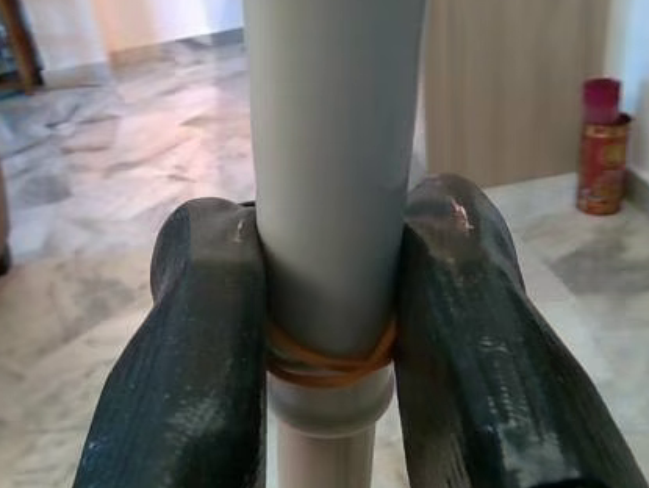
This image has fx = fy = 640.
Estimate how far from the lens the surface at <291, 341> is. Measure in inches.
Looks like 3.6 inches.
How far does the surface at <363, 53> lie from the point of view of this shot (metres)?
0.066 metres, roughly.
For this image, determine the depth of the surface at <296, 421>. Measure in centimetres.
I'd say 10.0 centimetres.
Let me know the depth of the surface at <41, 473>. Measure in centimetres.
The depth is 107.9 centimetres.
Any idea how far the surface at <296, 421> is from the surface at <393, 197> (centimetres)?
Roughly 4.1 centimetres.
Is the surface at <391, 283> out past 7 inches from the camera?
No.
